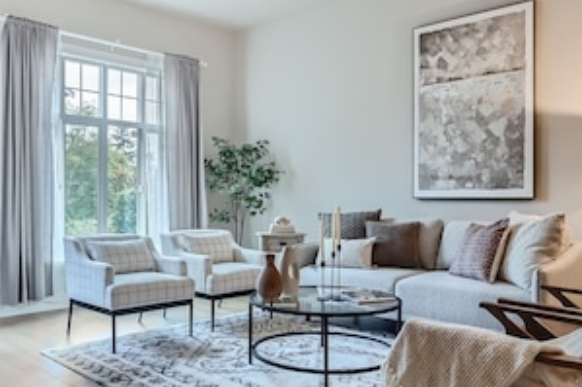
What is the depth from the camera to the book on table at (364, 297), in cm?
335.0
